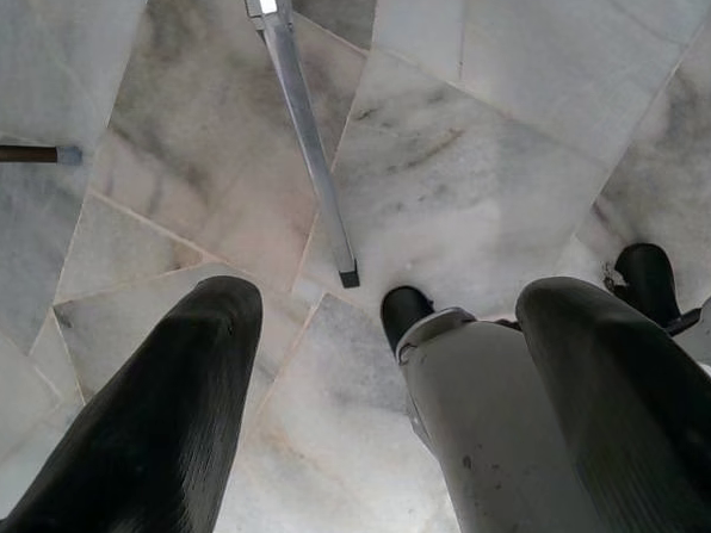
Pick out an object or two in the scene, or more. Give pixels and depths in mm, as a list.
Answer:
- marble floor [480, 177]: 626 mm

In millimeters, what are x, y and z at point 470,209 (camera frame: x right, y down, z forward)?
(150, -74, 627)

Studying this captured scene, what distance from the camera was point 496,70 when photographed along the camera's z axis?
2.037 feet

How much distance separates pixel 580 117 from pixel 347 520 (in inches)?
24.24

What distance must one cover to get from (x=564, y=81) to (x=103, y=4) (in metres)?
0.62

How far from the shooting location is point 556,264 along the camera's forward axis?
0.62 meters

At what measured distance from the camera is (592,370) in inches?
2.96

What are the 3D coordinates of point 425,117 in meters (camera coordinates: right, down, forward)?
(0.091, -0.194, 0.628)

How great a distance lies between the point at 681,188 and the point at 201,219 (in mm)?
629

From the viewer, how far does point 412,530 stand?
0.64 m

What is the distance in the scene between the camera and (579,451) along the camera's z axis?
0.08 meters

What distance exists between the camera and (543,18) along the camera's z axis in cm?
61.6

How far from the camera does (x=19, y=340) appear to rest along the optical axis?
2.221 feet

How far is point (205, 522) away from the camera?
7.3cm

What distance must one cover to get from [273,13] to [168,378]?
0.882ft
